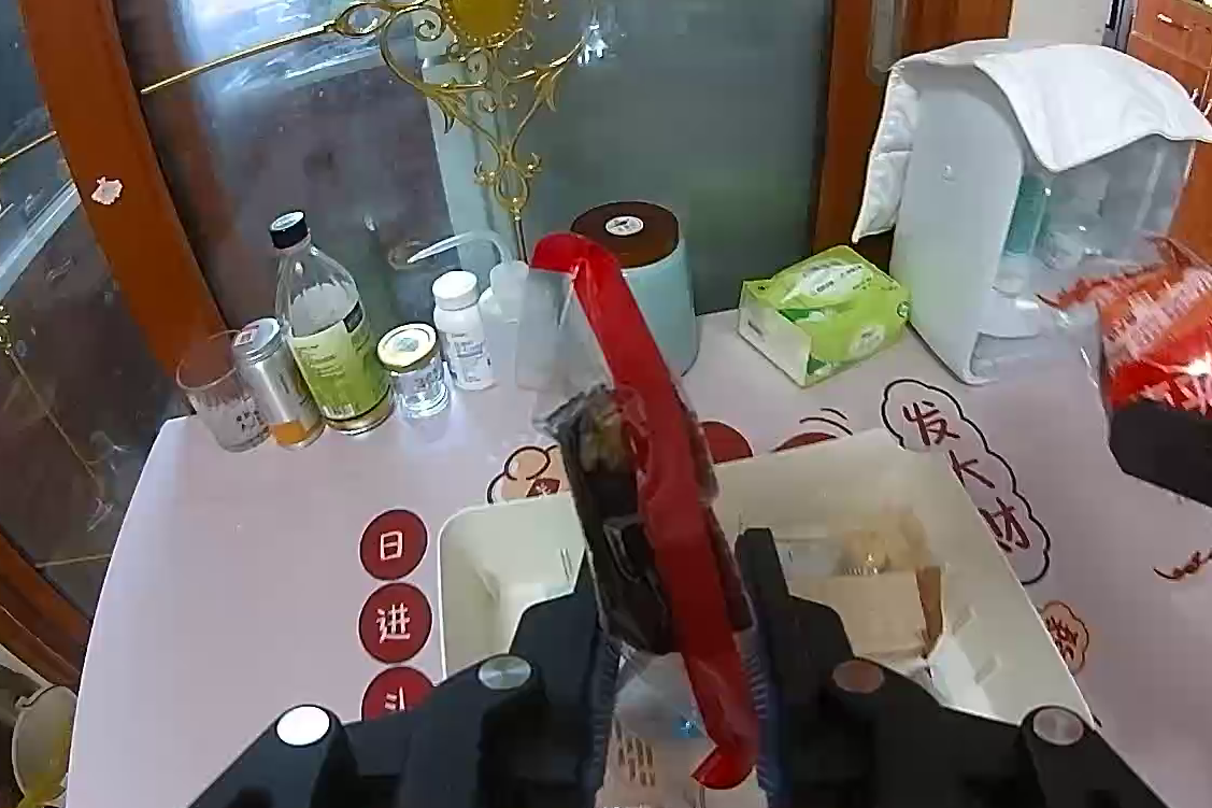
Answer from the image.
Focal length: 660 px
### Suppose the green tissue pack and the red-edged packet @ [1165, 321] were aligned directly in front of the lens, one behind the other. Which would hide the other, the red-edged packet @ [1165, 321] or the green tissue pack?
The red-edged packet

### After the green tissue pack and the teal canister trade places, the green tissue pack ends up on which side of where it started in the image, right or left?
Left

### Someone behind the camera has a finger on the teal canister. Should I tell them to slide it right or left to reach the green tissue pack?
Right

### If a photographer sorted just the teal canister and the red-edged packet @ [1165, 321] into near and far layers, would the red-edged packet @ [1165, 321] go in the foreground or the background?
The foreground

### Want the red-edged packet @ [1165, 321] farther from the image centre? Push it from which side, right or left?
Left

